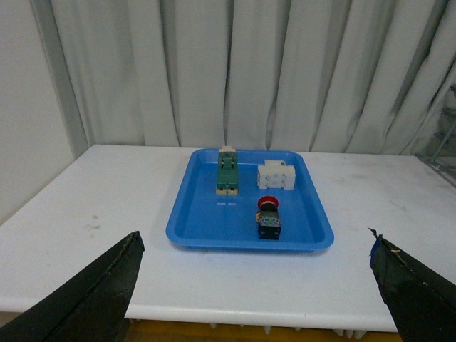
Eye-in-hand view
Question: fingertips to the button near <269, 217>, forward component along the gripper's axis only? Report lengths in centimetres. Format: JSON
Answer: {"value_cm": 29.1}

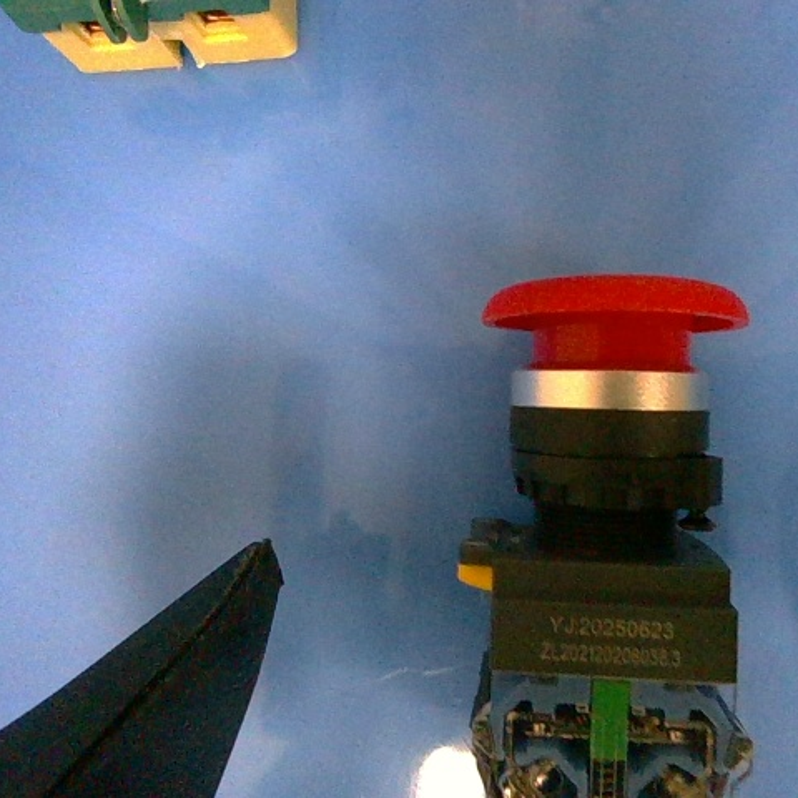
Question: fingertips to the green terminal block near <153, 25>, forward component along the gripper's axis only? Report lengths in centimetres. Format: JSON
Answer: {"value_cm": 5.5}

